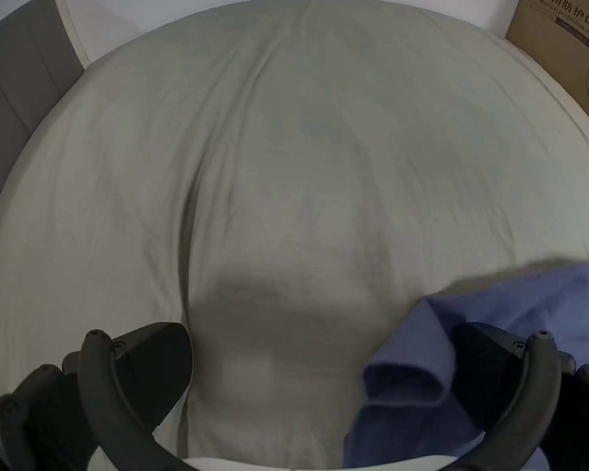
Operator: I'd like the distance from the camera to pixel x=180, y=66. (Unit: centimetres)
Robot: 18.2
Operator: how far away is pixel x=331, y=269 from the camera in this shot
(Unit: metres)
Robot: 0.086
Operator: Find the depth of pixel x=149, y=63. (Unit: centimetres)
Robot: 21.1
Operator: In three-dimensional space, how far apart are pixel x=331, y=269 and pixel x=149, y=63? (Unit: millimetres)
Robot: 349
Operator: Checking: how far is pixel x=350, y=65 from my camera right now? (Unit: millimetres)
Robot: 153
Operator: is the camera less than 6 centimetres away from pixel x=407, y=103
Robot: No.
